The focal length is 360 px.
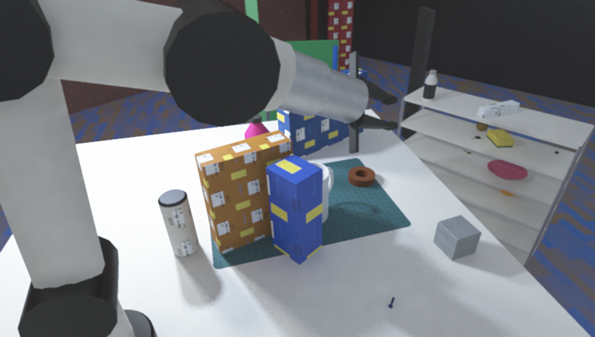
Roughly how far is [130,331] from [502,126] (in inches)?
59.06

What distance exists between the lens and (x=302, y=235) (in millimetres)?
647

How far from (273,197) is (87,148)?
753 mm

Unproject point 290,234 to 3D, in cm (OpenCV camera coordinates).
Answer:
(-1.2, 12.0, 65.5)

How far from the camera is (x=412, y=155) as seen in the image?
1001 millimetres

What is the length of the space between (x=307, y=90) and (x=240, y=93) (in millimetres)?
86

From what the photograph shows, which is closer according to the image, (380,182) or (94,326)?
(94,326)

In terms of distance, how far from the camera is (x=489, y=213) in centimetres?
183.8

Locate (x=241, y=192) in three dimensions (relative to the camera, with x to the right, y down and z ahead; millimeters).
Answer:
(-103, 45, 660)

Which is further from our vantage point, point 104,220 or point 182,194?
point 104,220

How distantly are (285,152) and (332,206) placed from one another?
0.727ft

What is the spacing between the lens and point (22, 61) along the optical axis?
0.269 metres

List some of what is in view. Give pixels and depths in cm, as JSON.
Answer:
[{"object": "box", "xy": [240, 187], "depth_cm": 65.3}, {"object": "block", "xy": [457, 237], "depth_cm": 65.4}]

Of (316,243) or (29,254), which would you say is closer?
(29,254)

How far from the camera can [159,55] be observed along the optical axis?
296 mm

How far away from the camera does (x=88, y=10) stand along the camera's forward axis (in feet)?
0.917

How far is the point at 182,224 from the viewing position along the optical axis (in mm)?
661

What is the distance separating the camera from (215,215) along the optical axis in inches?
25.82
